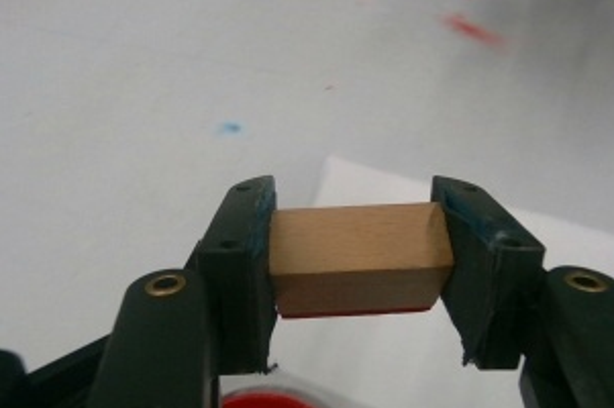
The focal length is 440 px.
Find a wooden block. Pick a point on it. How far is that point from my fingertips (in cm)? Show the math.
Where the fingertips would meet: at (350, 223), depth ≈ 10.8 cm
Wooden block: at (362, 258), depth ≈ 8.3 cm
Ahead = object depth - fingertip depth = 8.3 - 10.8 = -2.5 cm
Right of the fingertips ≈ 0.1 cm
Down from the fingertips ≈ 0.7 cm
Distance = sqrt(ahead^2 + right^2 + down^2) = sqrt((-2.5)^2 + 0.1^2 + 0.7^2) = 2.6 cm
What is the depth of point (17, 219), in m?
0.230
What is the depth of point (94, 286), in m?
0.208
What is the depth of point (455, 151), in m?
0.222
